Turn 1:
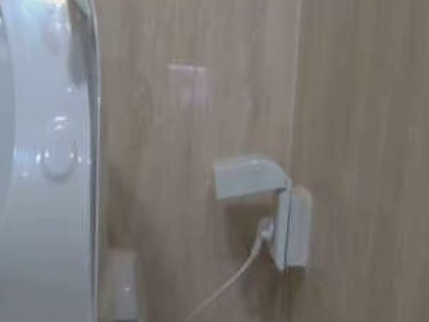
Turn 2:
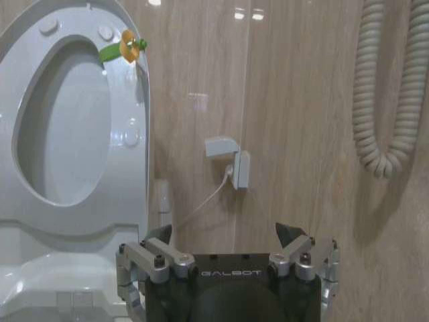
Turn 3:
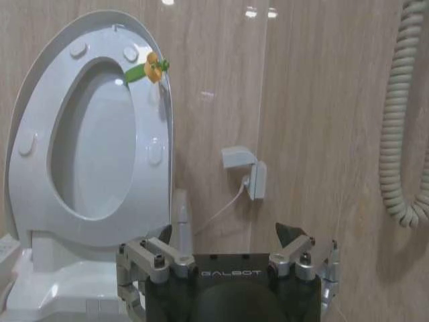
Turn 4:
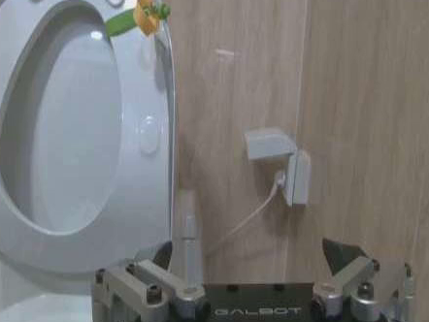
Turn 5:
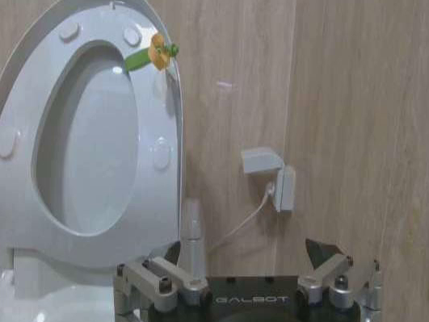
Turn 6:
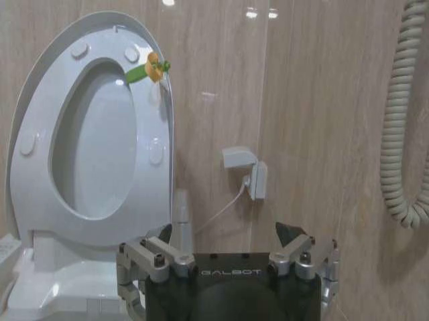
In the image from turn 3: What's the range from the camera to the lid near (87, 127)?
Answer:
22.3 inches.
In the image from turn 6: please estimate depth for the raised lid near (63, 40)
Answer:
22.3 inches.
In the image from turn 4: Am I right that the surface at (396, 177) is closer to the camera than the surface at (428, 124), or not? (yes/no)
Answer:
No.
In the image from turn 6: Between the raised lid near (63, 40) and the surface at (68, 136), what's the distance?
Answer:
7.7 inches.
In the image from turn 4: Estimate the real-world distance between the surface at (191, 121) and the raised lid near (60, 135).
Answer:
13.1 inches.
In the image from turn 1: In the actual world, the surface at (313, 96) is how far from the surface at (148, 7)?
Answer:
11.8 inches.
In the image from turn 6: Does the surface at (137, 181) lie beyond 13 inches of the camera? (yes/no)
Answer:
Yes.
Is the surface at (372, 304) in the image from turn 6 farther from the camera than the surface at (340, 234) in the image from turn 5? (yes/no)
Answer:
No.
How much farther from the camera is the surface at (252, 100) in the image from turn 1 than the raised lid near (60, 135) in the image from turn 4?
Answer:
8.1 inches.
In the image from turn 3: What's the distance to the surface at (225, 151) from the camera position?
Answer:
30.6 inches.
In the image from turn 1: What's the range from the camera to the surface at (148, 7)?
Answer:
31.4 inches.
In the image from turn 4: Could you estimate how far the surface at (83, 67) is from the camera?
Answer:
23.1 inches.
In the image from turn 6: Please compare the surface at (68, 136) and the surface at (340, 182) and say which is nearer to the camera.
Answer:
The surface at (340, 182).
